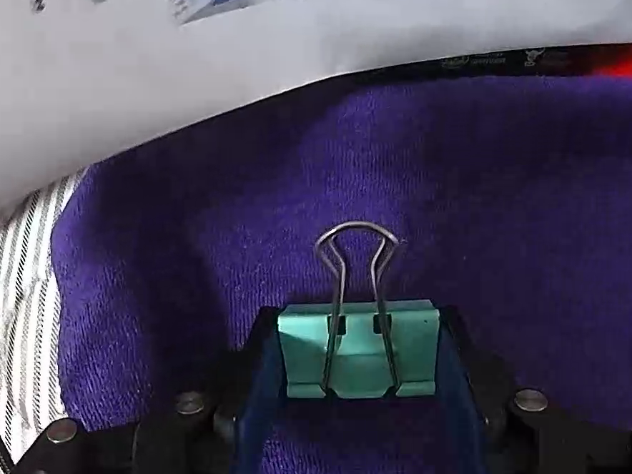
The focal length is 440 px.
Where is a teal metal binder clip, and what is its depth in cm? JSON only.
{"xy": [348, 351], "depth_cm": 11.0}
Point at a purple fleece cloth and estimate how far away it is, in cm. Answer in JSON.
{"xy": [606, 238], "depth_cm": 13.8}
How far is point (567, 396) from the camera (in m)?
0.113
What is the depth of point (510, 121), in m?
0.133
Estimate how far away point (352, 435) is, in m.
0.111
